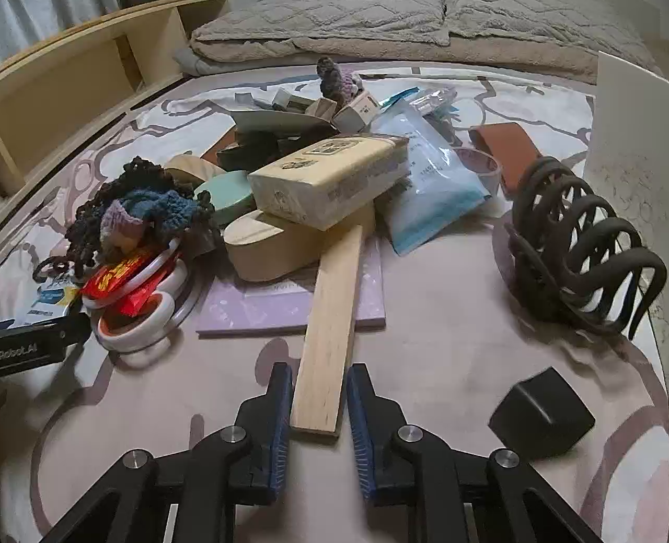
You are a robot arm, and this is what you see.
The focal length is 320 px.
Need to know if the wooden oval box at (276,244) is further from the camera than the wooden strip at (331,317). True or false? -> true
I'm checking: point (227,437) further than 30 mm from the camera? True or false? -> true
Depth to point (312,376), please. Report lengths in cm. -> 11.3
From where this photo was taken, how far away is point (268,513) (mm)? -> 86
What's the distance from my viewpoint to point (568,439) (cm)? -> 7.6
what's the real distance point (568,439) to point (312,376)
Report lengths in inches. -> 3.8
